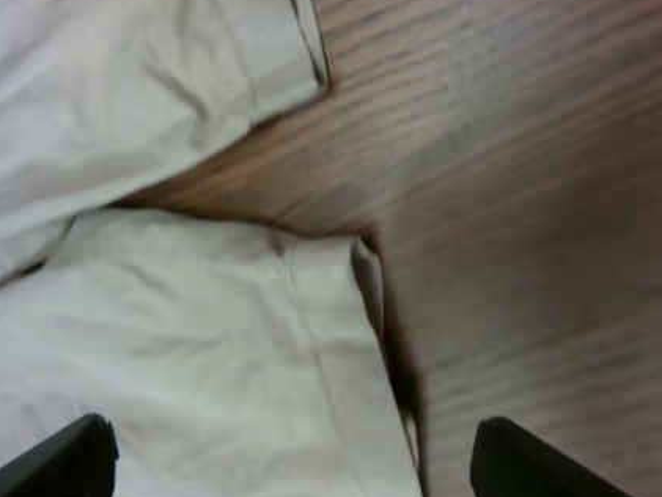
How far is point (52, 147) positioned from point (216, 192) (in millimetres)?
102

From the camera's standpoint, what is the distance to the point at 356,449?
0.849 ft

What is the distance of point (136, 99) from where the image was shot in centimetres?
24.3

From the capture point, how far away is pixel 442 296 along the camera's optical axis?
8.79 inches

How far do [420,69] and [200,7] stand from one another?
10.1cm

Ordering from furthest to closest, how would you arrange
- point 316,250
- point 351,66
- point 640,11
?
point 316,250
point 351,66
point 640,11

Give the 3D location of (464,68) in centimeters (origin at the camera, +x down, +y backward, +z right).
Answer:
(-6.8, -19.7, 5.0)

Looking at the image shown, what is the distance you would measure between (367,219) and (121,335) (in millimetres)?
163

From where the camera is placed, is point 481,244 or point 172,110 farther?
point 172,110

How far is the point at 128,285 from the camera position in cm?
27.6

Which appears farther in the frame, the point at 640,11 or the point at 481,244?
the point at 481,244

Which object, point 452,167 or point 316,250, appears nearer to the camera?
point 452,167

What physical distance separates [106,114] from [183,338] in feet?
0.407

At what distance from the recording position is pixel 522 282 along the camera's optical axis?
212 millimetres

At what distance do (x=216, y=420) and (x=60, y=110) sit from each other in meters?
0.188

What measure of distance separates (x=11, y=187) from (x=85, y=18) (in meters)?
0.111

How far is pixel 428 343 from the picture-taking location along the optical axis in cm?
23.1

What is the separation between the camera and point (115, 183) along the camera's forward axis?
26.0 cm

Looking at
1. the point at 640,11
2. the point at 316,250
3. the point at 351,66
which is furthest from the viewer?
the point at 316,250

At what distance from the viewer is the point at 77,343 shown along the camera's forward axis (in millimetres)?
301

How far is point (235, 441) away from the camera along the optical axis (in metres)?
0.282

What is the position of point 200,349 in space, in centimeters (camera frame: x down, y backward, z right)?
(5.5, -27.2, -7.1)

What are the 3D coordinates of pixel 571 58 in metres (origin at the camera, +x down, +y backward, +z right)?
(-0.066, -0.186, 0.084)
